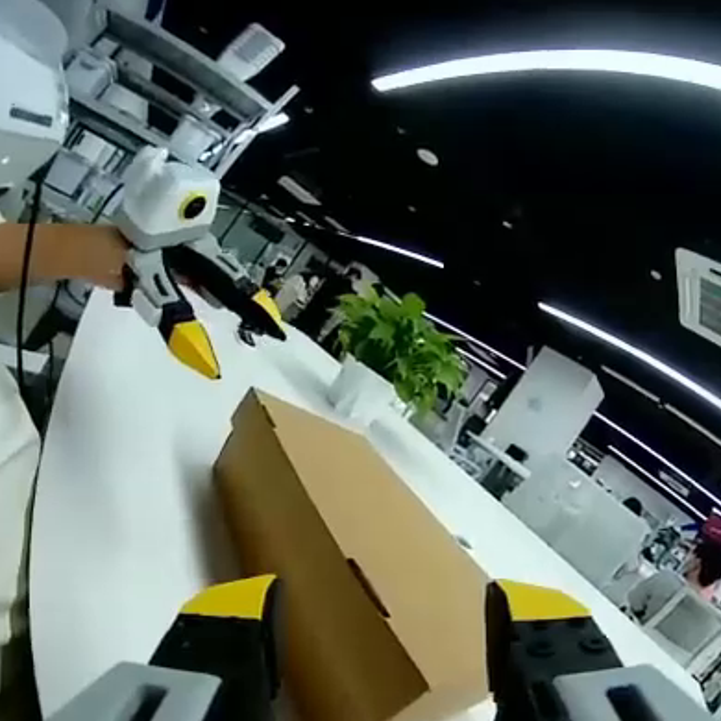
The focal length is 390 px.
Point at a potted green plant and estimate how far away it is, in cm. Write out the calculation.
Pixel: (398, 346)
Edges: (344, 354), (462, 364)
Apparent span = √((462 - 344)² + (364 - 354)²) = 118 px
True span ≈ 28.9 cm
Depth = focal length × true span / apparent span = 390 × 28.9 / 118 = 95.5 cm
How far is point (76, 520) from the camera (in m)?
0.187
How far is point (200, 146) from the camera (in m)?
1.827
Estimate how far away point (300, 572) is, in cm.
21.5
